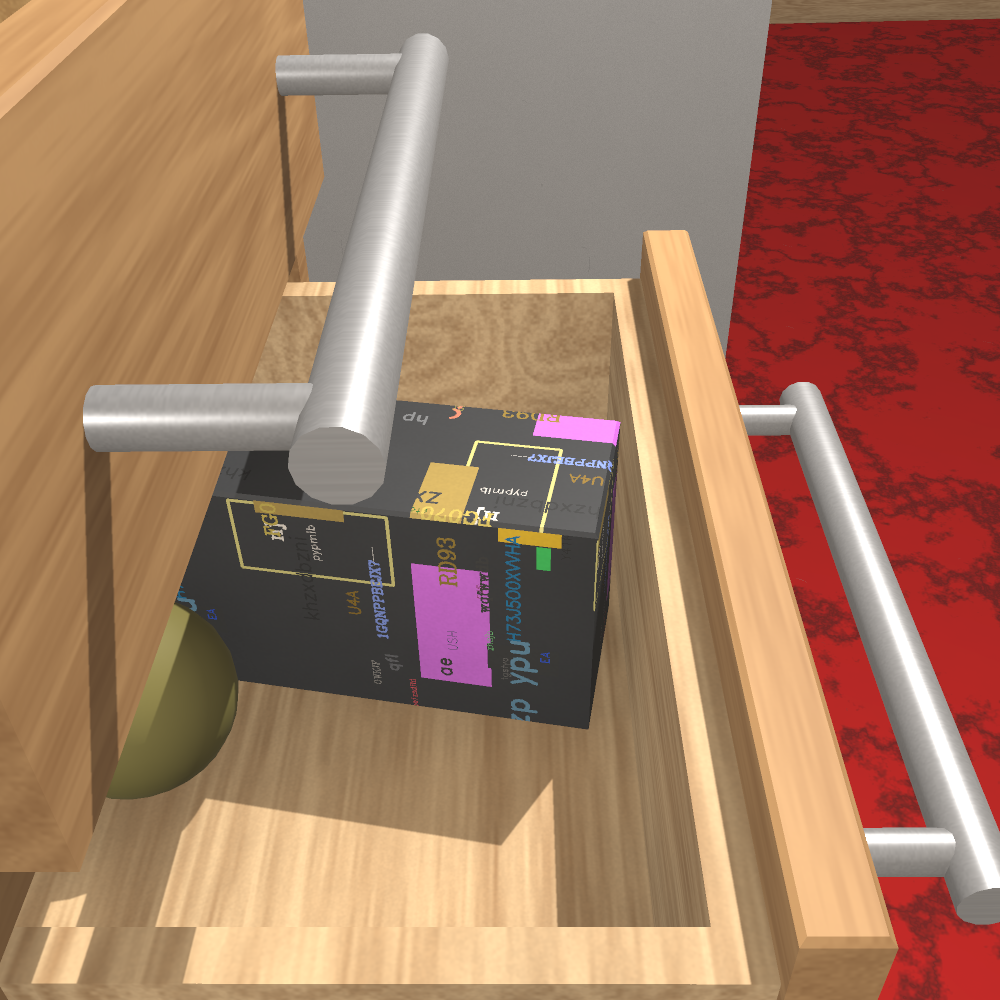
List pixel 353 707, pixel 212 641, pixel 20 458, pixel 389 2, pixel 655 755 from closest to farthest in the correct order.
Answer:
pixel 20 458 → pixel 655 755 → pixel 212 641 → pixel 353 707 → pixel 389 2

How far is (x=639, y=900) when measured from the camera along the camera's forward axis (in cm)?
21.5

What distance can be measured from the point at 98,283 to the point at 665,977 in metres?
0.114

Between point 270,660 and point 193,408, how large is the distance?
14.0 centimetres

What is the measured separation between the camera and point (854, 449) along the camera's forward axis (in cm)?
171.1

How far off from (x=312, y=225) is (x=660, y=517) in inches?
22.98

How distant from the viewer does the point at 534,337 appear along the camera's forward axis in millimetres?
299

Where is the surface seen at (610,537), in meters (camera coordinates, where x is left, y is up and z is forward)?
(-0.026, -0.009, 0.253)

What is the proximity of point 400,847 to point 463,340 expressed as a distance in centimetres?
13.9

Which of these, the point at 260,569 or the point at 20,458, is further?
the point at 260,569

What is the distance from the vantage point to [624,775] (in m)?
0.239

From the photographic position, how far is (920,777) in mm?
191

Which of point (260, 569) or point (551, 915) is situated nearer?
point (551, 915)

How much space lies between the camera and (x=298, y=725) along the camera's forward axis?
25.2cm

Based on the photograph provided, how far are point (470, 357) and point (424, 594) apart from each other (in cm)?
9.4

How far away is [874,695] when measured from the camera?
131.5 cm

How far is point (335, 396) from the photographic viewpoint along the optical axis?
4.78 inches

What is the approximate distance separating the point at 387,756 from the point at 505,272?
0.538m

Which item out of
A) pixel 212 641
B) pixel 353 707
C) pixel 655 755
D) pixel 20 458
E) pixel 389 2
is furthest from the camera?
pixel 389 2

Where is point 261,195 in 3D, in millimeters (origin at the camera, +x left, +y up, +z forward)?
(47, 60, 212)

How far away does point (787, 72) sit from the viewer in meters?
3.184

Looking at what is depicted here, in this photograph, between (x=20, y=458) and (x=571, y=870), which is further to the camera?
(x=571, y=870)

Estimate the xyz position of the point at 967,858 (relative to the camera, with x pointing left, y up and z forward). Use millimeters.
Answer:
(-76, -58, 176)
